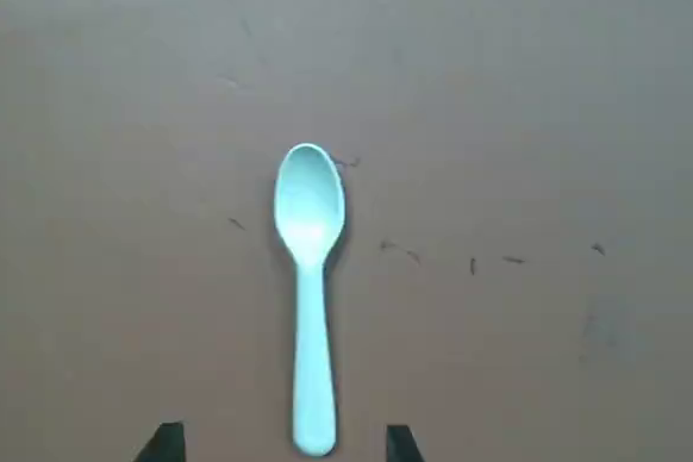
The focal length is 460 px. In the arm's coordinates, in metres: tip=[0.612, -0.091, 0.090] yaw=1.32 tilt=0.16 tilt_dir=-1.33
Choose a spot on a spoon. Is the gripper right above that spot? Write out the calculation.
Spoon: at (310, 210)
Spot straight below the gripper: (318, 357)
Error right in the image ≈ -0.004 m
Error up in the image ≈ 0.073 m
Image right, in the arm's axes = (cos(yaw), sin(yaw)) = (cos(1.32), sin(1.32)) = (0.248, 0.969)
Image up, in the arm's axes = (-sin(yaw), cos(yaw)) = (-0.969, 0.248)
Move = error right × image right + error up × image up = -0.004 × (0.248, 0.969) + 0.073 × (-0.969, 0.248) = (-0.072, 0.014) m
New position = tip + move = (0.612, -0.091) + (-0.072, 0.014) = (0.540, -0.077) m
Distance to move = √((-0.072)² + 0.014²) = 0.073 m
Lined up (within 0.02 m)? 0.073 ≥ 0.02, so no
